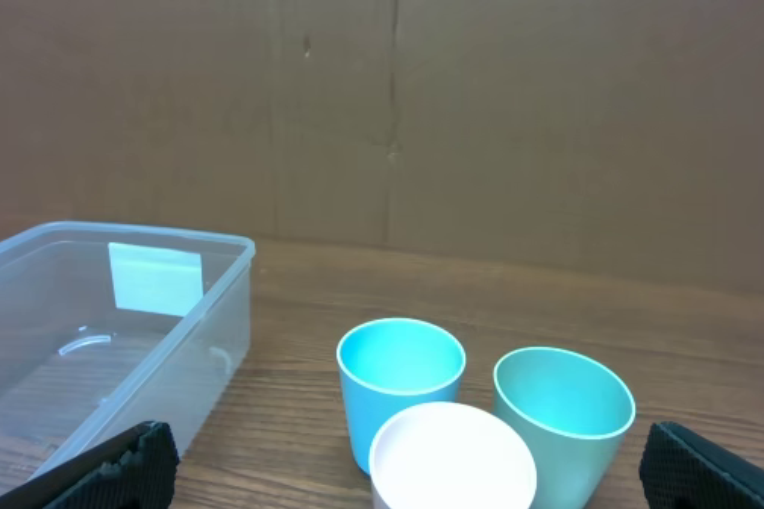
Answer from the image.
Would the teal cup located at [563, 399] mostly fit inside a crop of the image's left half? -> No.
If a gripper meant to grasp the rightmost of the teal cup located at [563, 399] or the blue cup located at [400, 356] in the image slipped onto the other one, which did it end up grasping? -> The blue cup.
Relative to the container located at [88, 320], is steering to the left a move toward or away from it? -> Toward.
